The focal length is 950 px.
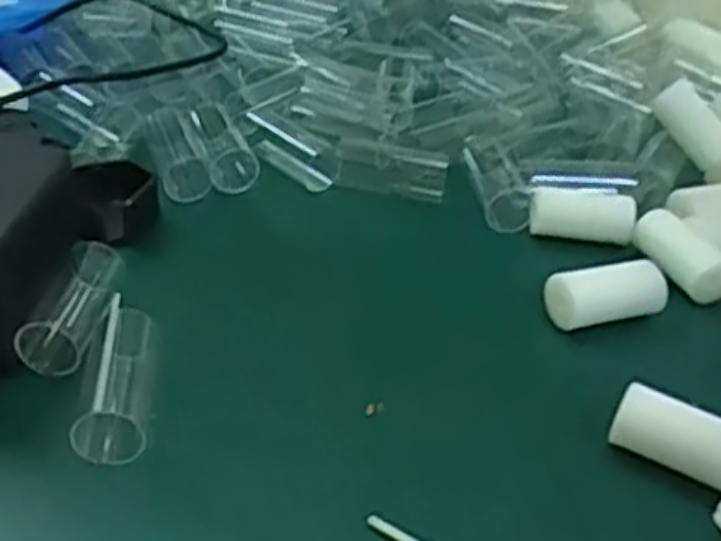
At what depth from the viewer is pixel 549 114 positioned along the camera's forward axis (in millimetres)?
481

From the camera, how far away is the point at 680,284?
367 millimetres

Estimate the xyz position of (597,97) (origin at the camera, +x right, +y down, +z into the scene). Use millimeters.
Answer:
(119, -87, 483)

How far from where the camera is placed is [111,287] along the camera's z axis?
1.108 ft

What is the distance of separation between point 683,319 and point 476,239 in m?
0.086

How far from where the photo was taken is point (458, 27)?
1.867ft

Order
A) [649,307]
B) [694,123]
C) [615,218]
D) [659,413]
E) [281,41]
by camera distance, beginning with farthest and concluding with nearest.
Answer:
[281,41]
[694,123]
[615,218]
[649,307]
[659,413]

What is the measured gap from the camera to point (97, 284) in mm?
333

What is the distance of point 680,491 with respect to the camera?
29.8 centimetres

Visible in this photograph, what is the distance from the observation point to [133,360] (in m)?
0.307

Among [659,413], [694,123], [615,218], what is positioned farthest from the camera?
[694,123]

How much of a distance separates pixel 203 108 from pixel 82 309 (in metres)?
0.155

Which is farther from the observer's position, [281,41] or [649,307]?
[281,41]

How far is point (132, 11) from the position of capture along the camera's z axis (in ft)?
1.757

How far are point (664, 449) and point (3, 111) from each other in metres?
0.302

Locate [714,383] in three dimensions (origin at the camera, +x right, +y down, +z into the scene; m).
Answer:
(0.133, 0.042, 0.363)

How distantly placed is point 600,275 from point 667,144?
13.2 centimetres

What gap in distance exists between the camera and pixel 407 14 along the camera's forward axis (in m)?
0.587

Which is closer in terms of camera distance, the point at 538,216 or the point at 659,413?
the point at 659,413

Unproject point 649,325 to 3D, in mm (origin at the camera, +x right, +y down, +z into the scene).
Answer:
(109, 21, 364)

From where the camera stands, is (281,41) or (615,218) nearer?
(615,218)

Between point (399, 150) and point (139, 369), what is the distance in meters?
0.180

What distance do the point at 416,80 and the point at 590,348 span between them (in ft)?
0.680
